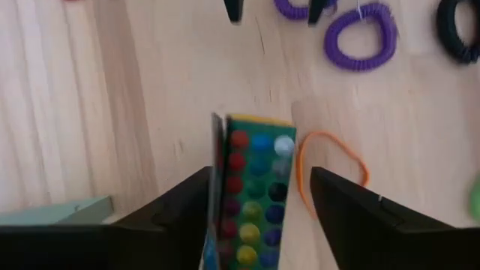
(1) To get my fingers lined up with the purple coil at <376, 10>, which way and how far do I move sideways? Report lengths in cm. Round it.
Solution: 9 centimetres right
(2) How big a vertical shift, in the end effector's frame, aims the gripper at the purple coil at <376, 10>? Report lengths in cm. Round it.
Solution: 8 centimetres up
(3) Determine the axial distance between the fingertips and the purple coil at <376, 10>. Report lengths in cm. Round it.
Solution: 10 centimetres
